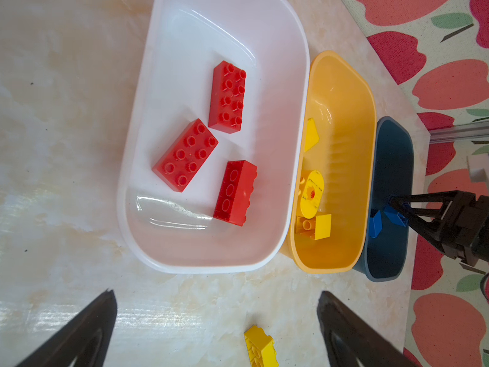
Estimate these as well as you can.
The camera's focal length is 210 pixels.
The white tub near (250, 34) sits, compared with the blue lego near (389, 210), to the left in the photo.
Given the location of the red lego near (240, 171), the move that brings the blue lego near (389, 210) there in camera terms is 284 mm to the left, 58 mm up and 150 mm back.
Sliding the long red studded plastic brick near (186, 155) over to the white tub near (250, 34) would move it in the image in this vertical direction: up.
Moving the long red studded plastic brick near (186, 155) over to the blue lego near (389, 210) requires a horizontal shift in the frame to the right.
